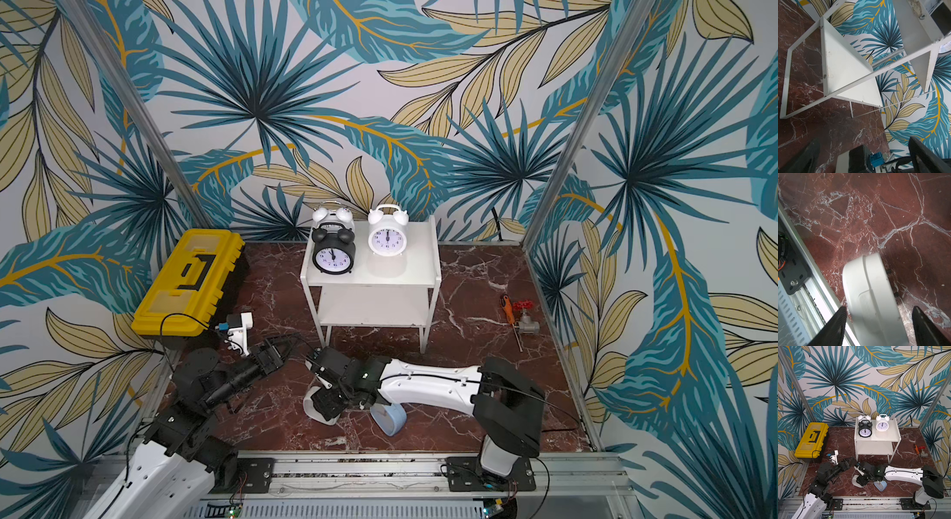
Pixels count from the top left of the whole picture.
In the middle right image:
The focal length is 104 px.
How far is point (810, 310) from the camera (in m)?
0.21
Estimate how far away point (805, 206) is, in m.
0.23
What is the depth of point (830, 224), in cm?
21.0
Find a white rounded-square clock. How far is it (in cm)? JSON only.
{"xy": [871, 289], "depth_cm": 8.3}
